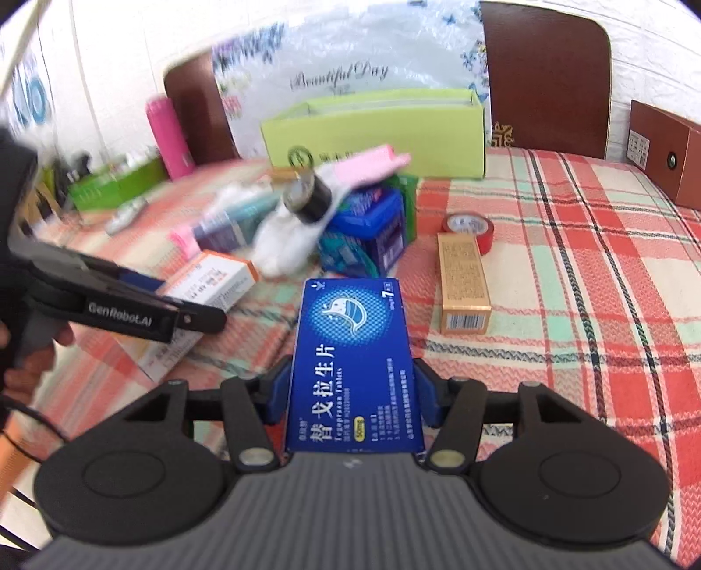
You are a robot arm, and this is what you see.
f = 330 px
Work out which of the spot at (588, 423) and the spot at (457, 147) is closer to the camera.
The spot at (588, 423)
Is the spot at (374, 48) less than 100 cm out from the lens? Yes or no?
Yes
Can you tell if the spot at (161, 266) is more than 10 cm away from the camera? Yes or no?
Yes
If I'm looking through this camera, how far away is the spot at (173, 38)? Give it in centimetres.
47.3 cm
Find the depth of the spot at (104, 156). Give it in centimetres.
74.7 cm
